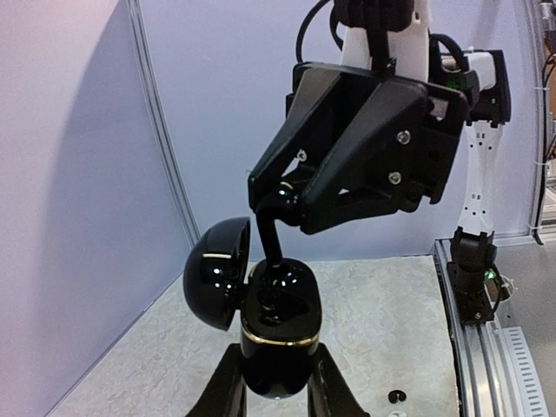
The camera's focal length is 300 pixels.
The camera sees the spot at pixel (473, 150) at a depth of 16.3 inches.
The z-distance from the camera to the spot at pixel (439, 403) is 12.4 inches.
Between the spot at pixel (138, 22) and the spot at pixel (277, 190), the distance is 36.3 inches.
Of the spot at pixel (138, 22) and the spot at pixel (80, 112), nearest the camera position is the spot at pixel (80, 112).
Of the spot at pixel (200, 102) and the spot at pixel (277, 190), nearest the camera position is the spot at pixel (277, 190).
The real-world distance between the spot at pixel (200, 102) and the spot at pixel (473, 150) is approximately 26.6 inches.
